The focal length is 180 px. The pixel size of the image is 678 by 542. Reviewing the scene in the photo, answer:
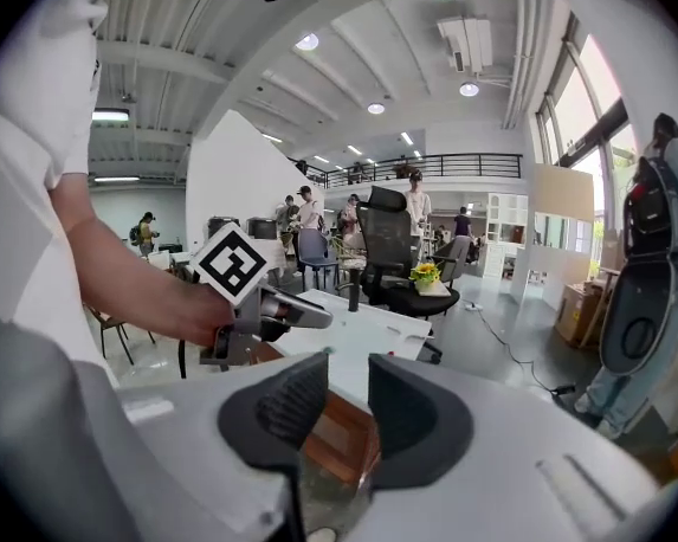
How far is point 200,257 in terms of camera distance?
15.5 cm

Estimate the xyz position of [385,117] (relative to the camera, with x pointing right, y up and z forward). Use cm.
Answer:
(169.2, 573.6, 530.5)

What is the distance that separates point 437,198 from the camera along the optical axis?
5.820 meters

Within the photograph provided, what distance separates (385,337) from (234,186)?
4.073m

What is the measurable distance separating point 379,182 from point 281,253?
537.9cm

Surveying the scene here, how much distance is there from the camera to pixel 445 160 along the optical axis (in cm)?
488.3

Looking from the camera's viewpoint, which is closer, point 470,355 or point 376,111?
point 470,355

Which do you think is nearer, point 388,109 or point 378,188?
point 378,188

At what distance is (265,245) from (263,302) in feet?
7.163

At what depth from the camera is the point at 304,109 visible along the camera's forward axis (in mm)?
5323

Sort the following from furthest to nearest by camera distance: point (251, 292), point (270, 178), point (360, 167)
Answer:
point (360, 167), point (270, 178), point (251, 292)

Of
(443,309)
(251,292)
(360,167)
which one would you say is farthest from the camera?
(360,167)

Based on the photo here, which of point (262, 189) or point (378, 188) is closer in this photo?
point (378, 188)

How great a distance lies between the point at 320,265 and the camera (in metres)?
2.043

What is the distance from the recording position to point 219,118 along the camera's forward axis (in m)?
1.739

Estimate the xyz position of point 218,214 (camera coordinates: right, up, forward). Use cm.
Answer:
(-234.2, 107.5, 301.0)

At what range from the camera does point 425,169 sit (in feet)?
17.936

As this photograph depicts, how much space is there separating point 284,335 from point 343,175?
26.412 ft

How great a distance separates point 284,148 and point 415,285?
8512 mm

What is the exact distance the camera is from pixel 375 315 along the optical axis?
0.697 m

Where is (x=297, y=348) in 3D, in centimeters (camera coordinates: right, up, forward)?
(-12.0, -22.4, 49.0)

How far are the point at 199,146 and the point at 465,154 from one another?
7.004 m

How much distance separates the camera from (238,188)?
332.7 cm
